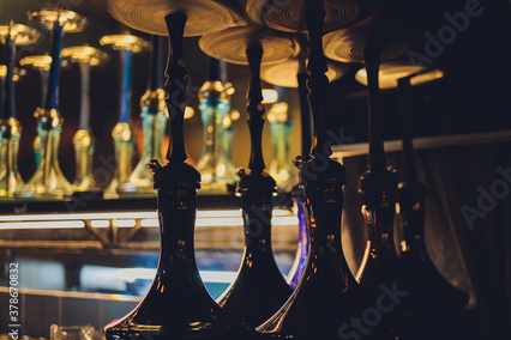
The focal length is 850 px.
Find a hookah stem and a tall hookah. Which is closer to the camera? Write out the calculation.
Hookah stem: pixel (176, 86), depth ≈ 120.7 cm
Tall hookah: pixel (254, 184), depth ≈ 138.7 cm
Comparison: 120.7 < 138.7
Answer: hookah stem
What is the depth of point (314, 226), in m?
1.239
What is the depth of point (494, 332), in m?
1.860
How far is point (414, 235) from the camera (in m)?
1.640
